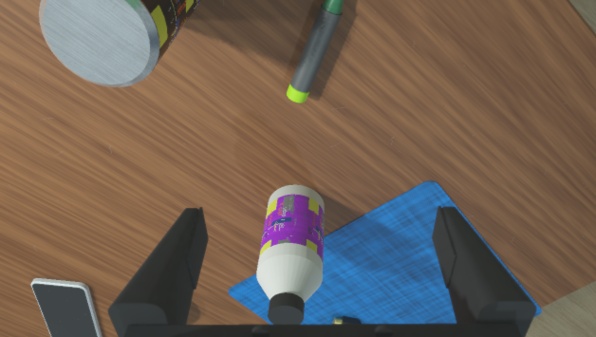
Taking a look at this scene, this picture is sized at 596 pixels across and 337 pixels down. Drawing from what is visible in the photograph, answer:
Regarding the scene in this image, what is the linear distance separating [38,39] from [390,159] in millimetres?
327

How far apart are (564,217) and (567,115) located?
0.130 m

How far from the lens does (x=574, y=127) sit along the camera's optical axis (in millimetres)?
419

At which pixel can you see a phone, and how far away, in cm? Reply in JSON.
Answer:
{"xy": [68, 312], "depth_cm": 62.2}

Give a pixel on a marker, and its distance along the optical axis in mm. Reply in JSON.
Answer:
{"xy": [318, 42], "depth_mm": 368}

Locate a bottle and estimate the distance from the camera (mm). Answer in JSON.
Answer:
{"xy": [291, 252], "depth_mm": 406}

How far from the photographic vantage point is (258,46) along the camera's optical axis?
392mm

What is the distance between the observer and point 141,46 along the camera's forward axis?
0.268 meters

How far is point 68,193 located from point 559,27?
0.490 meters

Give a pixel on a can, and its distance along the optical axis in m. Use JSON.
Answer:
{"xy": [121, 10], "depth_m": 0.256}

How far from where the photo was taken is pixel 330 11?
35.4 cm

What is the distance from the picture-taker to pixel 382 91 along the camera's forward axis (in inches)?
16.13

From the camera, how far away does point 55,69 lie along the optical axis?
1.370ft

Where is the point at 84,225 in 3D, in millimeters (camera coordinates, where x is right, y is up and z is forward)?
(-238, -64, 533)

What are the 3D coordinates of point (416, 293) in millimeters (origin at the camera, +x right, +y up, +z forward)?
(145, -154, 571)

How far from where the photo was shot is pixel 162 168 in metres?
0.477

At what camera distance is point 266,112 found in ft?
1.411
